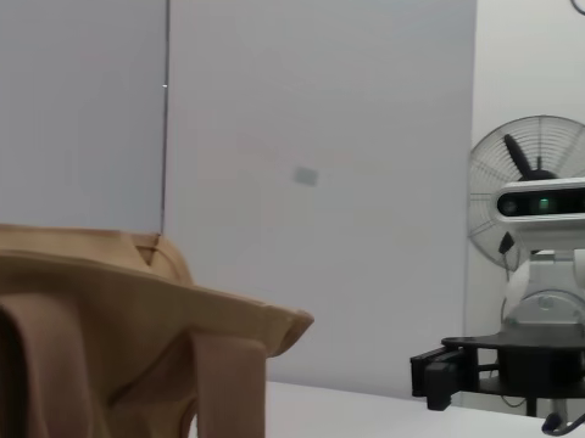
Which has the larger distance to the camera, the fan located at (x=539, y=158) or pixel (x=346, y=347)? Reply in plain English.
As for the fan located at (x=539, y=158) and pixel (x=346, y=347), the farther away is the fan located at (x=539, y=158).
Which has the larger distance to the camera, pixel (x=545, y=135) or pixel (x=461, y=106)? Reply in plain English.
As for pixel (x=545, y=135) and pixel (x=461, y=106), the farther away is pixel (x=545, y=135).
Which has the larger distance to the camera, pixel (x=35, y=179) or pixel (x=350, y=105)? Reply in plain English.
As for pixel (x=35, y=179) and pixel (x=350, y=105), the farther away is pixel (x=350, y=105).
